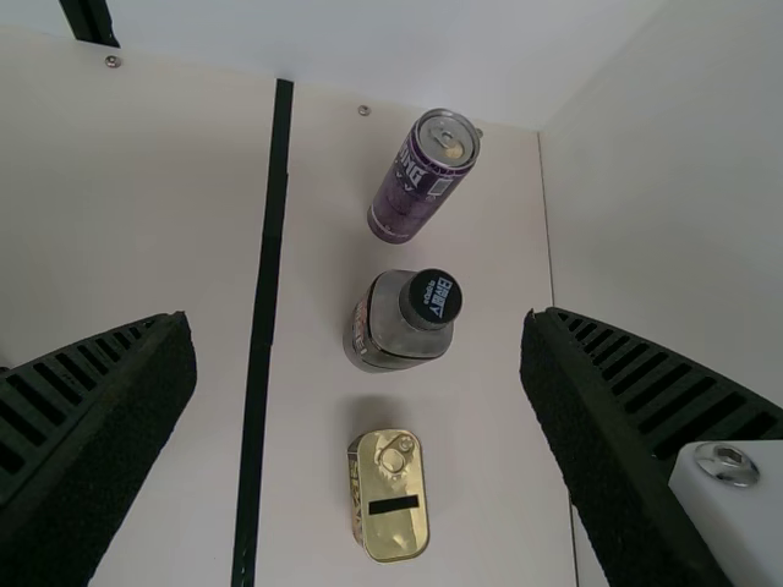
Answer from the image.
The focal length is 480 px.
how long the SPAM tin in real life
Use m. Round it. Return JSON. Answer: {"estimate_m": 0.10}
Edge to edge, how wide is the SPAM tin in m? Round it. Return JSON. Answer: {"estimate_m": 0.06}
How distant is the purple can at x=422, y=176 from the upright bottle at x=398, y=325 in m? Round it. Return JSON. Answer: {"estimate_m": 0.13}
